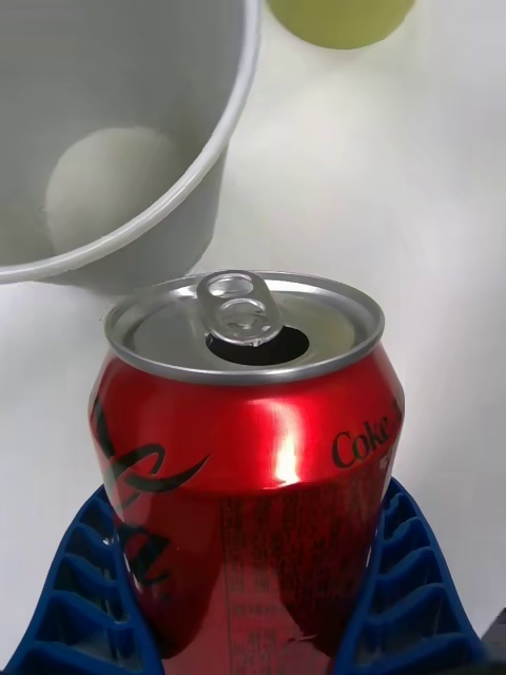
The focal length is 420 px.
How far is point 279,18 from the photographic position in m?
0.39

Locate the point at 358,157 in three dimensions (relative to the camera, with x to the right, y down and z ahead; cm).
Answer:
(10.3, -17.5, 39.6)

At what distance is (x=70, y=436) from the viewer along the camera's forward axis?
368 millimetres

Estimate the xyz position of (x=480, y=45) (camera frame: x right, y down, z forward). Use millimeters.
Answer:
(228, -293, 409)

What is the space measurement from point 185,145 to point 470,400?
0.36 metres

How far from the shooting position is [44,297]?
0.37 meters

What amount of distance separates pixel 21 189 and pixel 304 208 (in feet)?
0.82

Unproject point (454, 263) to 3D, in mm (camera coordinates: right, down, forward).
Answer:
(196, -74, 397)

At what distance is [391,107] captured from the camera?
1.315 feet

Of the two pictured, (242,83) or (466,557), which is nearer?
(242,83)

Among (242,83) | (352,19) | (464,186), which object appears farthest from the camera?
(464,186)

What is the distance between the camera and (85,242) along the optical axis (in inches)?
15.04

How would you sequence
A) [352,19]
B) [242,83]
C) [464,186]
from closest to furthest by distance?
[242,83]
[352,19]
[464,186]

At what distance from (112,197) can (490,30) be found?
0.41 meters

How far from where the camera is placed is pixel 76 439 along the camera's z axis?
1.209 feet

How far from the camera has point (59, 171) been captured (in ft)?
1.26

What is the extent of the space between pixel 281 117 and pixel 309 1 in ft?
0.29

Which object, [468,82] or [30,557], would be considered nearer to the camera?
[30,557]

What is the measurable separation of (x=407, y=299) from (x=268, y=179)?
173 mm

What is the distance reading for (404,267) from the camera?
1.292ft

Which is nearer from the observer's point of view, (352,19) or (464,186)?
(352,19)

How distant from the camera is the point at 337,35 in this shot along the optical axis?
37.8 centimetres

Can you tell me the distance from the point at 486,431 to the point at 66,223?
44.2 cm
